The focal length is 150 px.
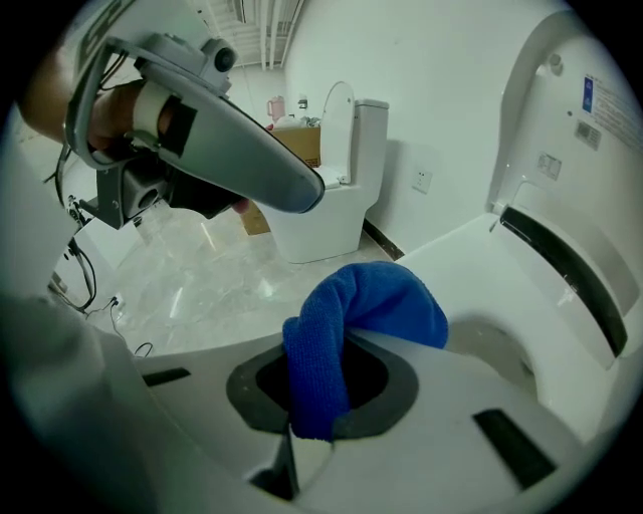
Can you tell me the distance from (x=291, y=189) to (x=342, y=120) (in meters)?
0.658

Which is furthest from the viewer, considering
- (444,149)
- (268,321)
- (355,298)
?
(268,321)

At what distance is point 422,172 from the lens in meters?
0.495

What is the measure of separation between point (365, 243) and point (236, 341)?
86.0cm

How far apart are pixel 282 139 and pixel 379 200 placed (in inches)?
26.53

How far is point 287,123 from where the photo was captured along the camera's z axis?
748 millimetres

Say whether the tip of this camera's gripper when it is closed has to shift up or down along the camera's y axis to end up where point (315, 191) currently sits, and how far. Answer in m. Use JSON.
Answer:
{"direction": "up", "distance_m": 0.084}

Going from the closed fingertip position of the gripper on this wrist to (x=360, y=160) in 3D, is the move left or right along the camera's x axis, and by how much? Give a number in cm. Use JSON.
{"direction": "right", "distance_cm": 15.0}

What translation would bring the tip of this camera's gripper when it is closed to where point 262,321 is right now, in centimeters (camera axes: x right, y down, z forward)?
(-25.0, 24.4, 47.7)

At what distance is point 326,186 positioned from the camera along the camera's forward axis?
56.8 cm

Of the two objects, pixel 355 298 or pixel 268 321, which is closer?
pixel 355 298

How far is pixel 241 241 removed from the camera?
1019 mm

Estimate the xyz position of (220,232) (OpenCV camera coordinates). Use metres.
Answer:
(-0.868, -0.164, 1.132)

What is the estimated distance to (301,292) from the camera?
69.0cm

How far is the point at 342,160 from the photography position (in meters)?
0.571

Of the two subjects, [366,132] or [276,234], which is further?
[276,234]

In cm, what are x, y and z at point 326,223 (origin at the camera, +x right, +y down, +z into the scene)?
(1.1, -13.0, 68.3)

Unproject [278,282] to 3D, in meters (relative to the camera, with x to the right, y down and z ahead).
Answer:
(-0.225, 0.155, 0.738)

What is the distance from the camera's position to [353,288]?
0.107m

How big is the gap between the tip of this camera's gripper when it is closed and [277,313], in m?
0.581

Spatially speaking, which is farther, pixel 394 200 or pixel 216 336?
pixel 394 200

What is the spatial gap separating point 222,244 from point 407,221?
1.199 metres

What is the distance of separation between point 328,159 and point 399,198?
1.343 feet

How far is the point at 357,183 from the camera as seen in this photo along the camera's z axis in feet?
1.941

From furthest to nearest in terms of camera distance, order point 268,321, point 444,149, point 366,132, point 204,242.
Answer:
point 204,242
point 268,321
point 366,132
point 444,149

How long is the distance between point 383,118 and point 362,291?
0.662 metres

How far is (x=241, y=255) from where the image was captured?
2.962ft
